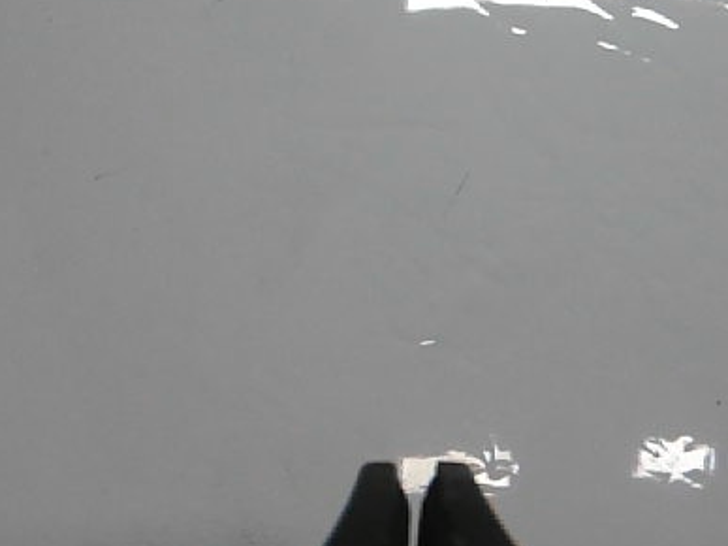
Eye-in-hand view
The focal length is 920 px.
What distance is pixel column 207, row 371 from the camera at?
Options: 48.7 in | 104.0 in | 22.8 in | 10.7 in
10.7 in

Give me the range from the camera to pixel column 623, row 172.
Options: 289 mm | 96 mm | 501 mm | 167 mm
289 mm

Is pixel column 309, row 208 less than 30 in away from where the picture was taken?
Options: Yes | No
Yes

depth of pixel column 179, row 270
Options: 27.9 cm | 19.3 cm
27.9 cm

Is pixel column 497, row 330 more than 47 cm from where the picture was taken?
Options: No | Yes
No

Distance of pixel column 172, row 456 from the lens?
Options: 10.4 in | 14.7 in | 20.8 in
10.4 in

